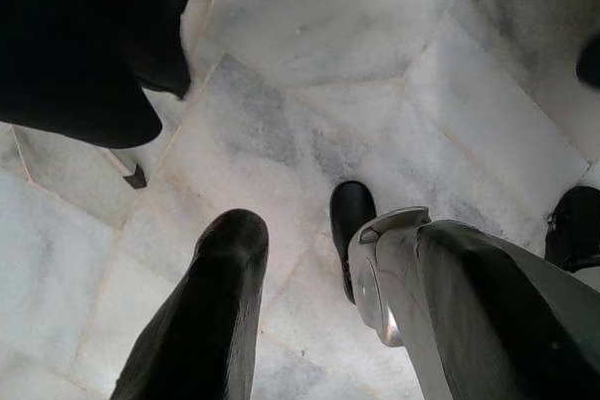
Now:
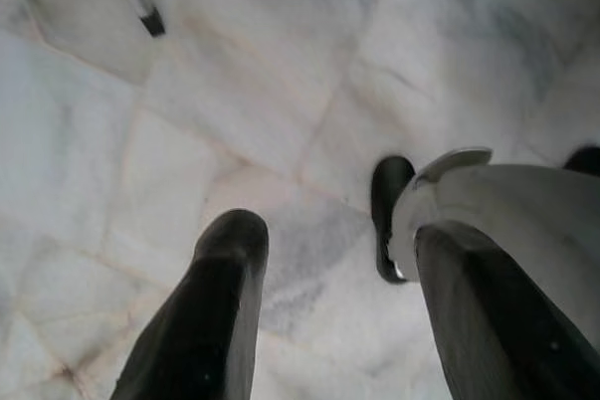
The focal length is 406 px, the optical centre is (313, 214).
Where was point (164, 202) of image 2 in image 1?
[134, 335]
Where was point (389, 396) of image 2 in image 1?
out of view
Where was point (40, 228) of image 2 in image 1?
[13, 344]
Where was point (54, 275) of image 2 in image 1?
[23, 387]
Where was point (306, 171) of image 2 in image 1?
[268, 324]
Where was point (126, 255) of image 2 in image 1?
[94, 377]
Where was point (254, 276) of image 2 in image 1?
on the gripper
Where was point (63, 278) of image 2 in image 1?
[31, 391]
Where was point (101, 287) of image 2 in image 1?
out of view
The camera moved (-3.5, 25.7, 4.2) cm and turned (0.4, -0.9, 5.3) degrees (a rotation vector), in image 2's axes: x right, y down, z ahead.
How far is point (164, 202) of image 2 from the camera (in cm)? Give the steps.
In image 1: (134, 335)
Lens distortion: small
Without the rotation = (134, 335) rotated by (-0.4, 0.9, -5.3) degrees = (153, 353)
Parallax in y = 353 - 202 = 151 px
Pixels from centre = 353 - 214 = 139 px
Depth = (focal length * move down - pixels from centre * move ahead) / parallax = (406 * 25.7 - 139 * 4.2) / 151 = (10434.2 - 583.8) / 151 = 9850.4 / 151 = 65.2 cm
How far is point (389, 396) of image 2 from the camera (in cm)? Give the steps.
In image 1: out of view, so can't triangulate
Estimated depth: about 67.0 cm
